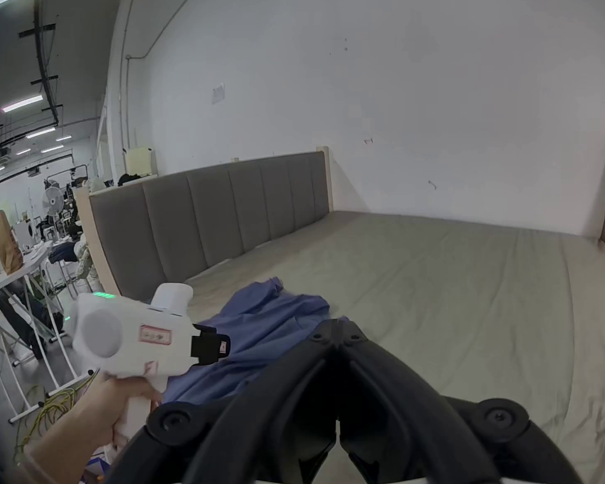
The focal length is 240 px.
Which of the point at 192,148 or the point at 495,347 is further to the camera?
the point at 192,148

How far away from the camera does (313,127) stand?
128.9 centimetres

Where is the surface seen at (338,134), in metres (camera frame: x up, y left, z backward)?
(0.594, -0.189, -1.207)

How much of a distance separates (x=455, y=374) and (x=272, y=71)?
1771mm

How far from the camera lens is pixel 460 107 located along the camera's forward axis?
2.492 ft

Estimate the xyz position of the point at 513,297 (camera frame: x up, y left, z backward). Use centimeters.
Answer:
(-14.8, -49.9, -40.3)

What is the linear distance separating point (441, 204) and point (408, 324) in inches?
31.19

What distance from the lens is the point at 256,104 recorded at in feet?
4.938

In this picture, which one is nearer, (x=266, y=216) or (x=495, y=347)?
(x=495, y=347)

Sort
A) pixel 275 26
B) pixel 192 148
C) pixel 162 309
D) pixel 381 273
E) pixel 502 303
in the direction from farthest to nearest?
1. pixel 192 148
2. pixel 275 26
3. pixel 381 273
4. pixel 502 303
5. pixel 162 309

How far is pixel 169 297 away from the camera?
0.843 feet

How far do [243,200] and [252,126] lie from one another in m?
1.000

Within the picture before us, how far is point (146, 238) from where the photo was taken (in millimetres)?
627

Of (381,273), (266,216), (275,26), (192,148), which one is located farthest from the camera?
(192,148)

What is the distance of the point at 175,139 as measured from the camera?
250.3 cm

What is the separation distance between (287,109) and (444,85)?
956 millimetres

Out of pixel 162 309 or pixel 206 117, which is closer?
pixel 162 309

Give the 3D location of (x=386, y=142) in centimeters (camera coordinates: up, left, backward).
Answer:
(49.6, -41.4, -105.4)

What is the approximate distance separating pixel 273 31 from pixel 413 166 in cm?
133.6

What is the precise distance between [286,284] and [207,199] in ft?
1.335

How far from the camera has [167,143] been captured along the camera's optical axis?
8.823ft

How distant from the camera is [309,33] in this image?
1.049m

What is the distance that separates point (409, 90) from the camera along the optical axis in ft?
2.875
